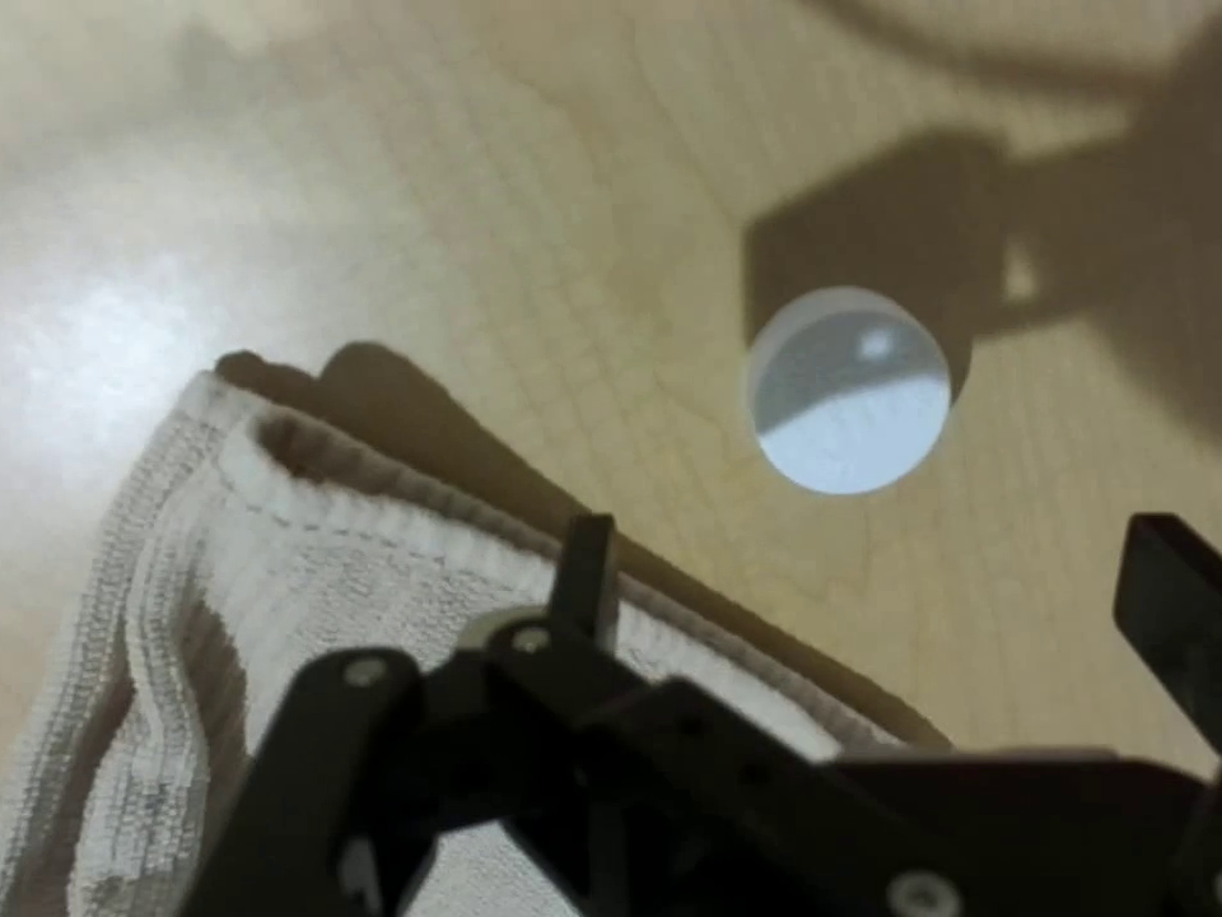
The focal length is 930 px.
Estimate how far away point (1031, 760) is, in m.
0.097
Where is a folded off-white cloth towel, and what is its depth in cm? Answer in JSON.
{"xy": [349, 586], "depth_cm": 20.3}
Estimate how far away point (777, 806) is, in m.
0.080
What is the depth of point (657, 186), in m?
0.197
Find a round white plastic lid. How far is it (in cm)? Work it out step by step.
Pixel: (849, 395)
Edge pixels: (811, 292), (884, 485)
Span in pixels = √((884 - 811)² + (485 - 292)²) = 206 px
Physical span ≈ 4.6 cm
Depth = focal length × physical span / span in pixels = 930 × 4.6 / 206 = 20.8 cm
